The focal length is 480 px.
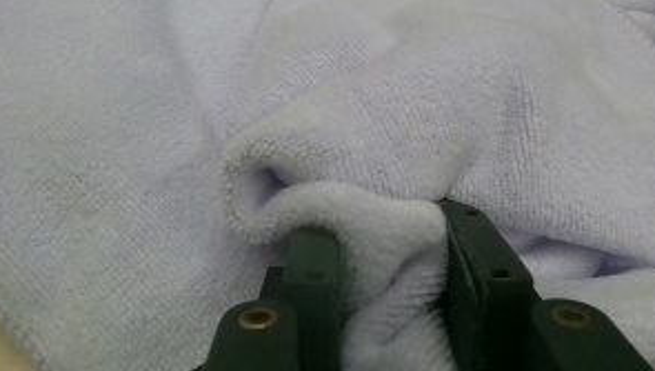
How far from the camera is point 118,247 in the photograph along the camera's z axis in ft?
0.375

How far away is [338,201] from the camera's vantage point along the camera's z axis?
9.3 cm

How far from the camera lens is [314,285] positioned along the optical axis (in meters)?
0.075

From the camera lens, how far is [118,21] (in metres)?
0.159

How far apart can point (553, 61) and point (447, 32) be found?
34 mm

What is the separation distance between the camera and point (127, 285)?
0.355 ft

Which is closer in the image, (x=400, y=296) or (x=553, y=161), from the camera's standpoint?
(x=400, y=296)

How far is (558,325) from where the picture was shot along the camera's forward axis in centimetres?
6.6

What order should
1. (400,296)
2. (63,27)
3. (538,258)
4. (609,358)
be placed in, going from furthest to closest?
(63,27) > (538,258) > (400,296) > (609,358)

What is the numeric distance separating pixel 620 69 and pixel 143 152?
0.540 ft

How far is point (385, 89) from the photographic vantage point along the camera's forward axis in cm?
11.3

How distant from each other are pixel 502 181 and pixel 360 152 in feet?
0.128

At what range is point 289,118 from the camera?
10.9 cm

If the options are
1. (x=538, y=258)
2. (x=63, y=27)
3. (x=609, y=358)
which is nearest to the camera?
(x=609, y=358)

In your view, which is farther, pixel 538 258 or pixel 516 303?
pixel 538 258

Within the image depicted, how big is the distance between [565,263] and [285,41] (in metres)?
0.102

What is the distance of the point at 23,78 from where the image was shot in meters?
0.140

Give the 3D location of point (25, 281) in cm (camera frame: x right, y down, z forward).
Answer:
(-6.5, 2.1, 10.4)

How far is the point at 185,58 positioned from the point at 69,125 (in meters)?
0.039

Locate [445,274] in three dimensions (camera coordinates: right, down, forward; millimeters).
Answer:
(22, 17, 90)

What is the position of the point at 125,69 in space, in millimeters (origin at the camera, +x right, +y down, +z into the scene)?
(-60, -34, 148)

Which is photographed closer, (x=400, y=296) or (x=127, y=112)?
(x=400, y=296)

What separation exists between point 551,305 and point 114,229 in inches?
3.84
